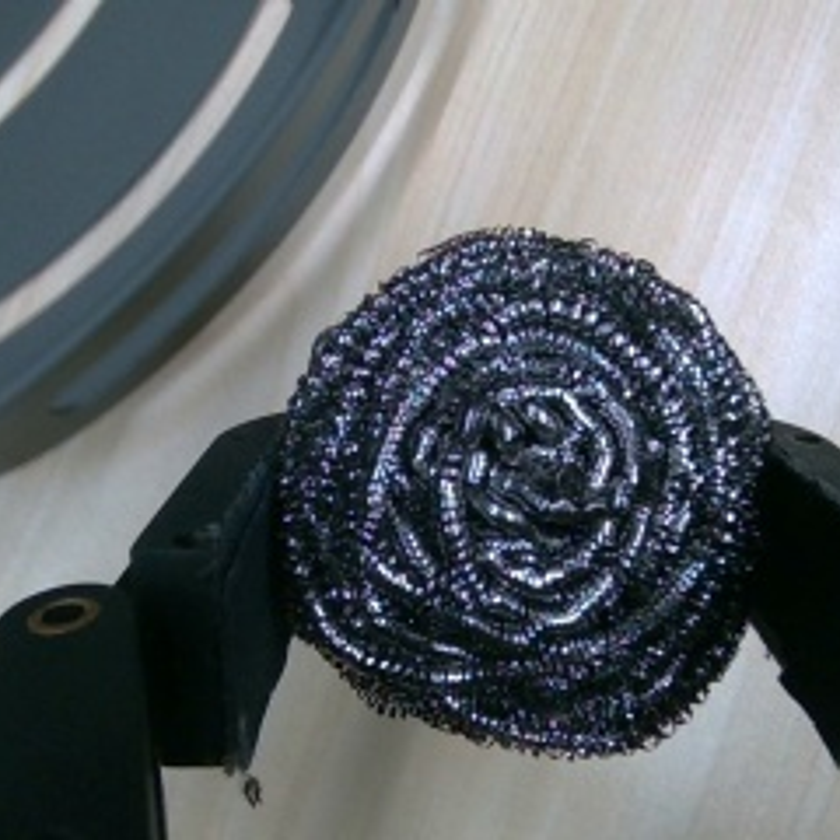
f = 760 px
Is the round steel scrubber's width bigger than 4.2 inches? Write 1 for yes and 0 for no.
0
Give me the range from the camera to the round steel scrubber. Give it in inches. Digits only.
3.2
